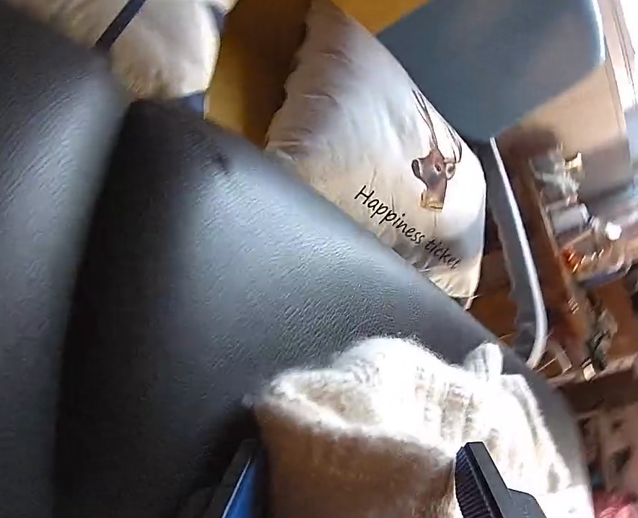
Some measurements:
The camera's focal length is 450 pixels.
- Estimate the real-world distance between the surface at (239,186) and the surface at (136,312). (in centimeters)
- 6.9 cm
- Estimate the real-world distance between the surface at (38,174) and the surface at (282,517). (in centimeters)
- 11.8 cm
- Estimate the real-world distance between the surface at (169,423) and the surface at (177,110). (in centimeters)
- 12.0 cm
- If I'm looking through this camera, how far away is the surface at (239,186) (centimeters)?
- 16.8 cm
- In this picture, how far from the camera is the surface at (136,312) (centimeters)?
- 11.8 cm
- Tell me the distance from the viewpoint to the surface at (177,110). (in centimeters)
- 16.7 cm
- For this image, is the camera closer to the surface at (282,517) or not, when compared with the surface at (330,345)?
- yes
